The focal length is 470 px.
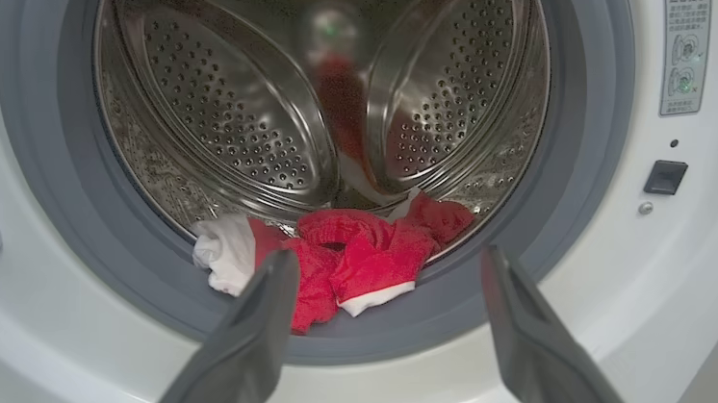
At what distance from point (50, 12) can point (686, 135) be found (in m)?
0.341

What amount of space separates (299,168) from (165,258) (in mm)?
340

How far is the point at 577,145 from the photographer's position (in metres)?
0.267

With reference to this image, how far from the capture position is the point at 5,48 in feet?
0.736

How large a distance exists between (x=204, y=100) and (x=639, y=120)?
0.508 m

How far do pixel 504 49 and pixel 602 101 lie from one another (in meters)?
0.336

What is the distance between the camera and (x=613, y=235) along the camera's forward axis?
0.976 ft

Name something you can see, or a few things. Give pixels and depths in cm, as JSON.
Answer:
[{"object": "clothes", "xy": [360, 267], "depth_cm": 36.2}]

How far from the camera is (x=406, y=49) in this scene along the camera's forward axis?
22.23 inches

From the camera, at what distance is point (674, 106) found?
256 millimetres

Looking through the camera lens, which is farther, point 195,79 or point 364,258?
point 195,79

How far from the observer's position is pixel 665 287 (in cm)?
30.3

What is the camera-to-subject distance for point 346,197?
0.666m

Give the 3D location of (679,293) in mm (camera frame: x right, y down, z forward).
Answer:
(220, 63, 301)

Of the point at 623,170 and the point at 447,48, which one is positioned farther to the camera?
the point at 447,48

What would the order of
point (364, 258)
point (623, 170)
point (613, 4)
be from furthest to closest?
1. point (364, 258)
2. point (623, 170)
3. point (613, 4)

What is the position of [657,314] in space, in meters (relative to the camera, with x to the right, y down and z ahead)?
(0.209, 0.079, 0.308)

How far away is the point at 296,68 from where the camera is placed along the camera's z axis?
1.941 ft
